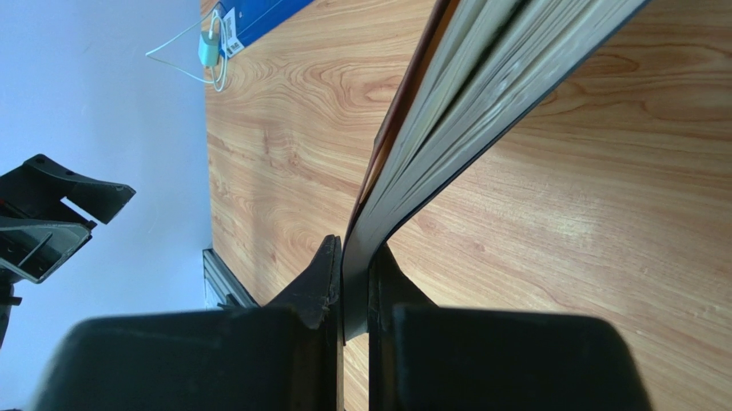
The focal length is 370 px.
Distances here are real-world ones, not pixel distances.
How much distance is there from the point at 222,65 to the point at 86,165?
14.29 inches

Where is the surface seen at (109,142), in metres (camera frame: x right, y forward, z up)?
(-0.511, 0.741, 0.126)

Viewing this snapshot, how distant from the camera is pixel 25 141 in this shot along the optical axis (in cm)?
67.1

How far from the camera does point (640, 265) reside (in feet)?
0.58

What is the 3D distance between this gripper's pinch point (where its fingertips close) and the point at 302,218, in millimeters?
324

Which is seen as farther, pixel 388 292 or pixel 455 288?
pixel 455 288

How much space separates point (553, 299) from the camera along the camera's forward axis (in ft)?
0.70

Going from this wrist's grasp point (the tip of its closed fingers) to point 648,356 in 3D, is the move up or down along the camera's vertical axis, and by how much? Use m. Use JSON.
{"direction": "down", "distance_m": 0.058}

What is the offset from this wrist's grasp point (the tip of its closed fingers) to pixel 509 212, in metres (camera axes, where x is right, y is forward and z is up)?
(0.093, 0.081, 0.012)

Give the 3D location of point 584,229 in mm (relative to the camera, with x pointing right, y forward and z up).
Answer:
(119, 196, -14)

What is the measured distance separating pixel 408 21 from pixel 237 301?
2.046ft

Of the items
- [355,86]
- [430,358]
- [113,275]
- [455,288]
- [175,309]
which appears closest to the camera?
[430,358]

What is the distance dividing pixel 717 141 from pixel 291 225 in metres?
0.42

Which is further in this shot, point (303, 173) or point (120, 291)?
point (120, 291)

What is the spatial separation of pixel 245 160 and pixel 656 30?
1.791 ft

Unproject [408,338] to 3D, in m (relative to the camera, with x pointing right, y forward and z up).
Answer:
(0.004, 0.033, -0.012)

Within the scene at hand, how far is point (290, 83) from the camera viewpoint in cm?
44.8

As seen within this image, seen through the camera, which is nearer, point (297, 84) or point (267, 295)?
point (297, 84)

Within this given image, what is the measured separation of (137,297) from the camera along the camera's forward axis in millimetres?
855

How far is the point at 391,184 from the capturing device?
0.315 feet

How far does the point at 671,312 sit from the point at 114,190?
480mm

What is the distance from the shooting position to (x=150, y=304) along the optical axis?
0.88 meters

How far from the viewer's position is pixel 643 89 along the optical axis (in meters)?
0.17

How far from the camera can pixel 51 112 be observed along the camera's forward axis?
26.77 inches

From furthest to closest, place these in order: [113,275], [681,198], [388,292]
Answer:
[113,275], [681,198], [388,292]

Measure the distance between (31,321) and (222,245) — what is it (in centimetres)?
41.7

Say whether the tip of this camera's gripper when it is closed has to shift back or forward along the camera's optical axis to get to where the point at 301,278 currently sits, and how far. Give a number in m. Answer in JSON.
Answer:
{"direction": "back", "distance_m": 0.049}
